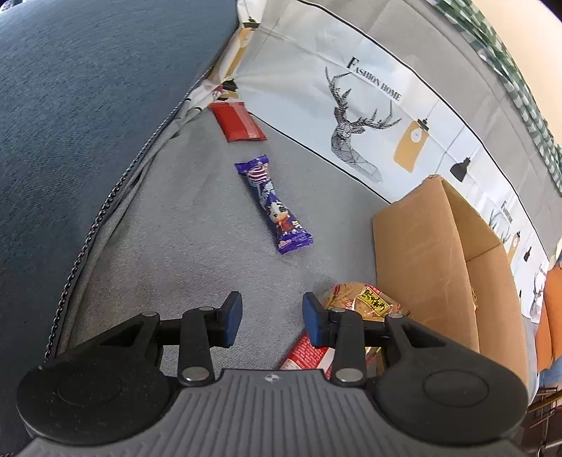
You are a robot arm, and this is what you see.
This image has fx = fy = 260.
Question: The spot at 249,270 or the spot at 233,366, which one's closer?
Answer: the spot at 233,366

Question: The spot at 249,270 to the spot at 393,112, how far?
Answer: 447 millimeters

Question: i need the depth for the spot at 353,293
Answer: 233 millimeters

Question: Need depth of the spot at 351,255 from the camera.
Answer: 327 millimeters

